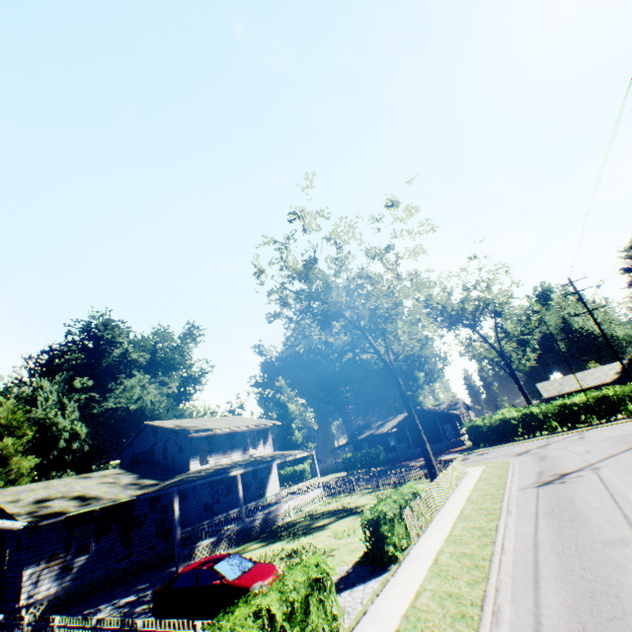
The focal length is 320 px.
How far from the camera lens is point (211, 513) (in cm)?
2505

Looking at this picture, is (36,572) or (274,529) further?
(274,529)

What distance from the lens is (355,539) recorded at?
15570 mm

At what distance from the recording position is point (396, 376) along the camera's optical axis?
2638 cm

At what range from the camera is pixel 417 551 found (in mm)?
11938

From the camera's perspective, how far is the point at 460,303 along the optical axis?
51.6 m

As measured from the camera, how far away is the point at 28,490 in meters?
19.8

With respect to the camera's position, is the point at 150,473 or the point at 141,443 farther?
the point at 141,443

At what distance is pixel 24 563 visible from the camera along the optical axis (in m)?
15.9

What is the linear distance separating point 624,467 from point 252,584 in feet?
60.9

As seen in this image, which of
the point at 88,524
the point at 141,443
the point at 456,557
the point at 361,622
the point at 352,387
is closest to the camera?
the point at 361,622

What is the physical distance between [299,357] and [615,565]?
2825 inches

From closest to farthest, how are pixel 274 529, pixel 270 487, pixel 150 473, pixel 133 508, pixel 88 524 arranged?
1. pixel 88 524
2. pixel 133 508
3. pixel 274 529
4. pixel 150 473
5. pixel 270 487

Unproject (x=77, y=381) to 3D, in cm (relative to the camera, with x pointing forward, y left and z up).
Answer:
(3850, 2906, -800)

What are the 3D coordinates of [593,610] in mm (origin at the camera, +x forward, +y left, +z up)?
(6707, -5900, -6256)

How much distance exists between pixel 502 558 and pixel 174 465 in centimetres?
2445

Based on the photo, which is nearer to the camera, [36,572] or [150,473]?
[36,572]

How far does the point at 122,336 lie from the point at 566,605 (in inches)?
1925

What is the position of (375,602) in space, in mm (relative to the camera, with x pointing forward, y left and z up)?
(9062, -1713, -8227)

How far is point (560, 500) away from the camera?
13734 millimetres

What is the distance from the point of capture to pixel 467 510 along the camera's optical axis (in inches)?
603

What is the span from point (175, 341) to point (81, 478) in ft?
95.7

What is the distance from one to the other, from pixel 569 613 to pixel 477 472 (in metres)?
18.8
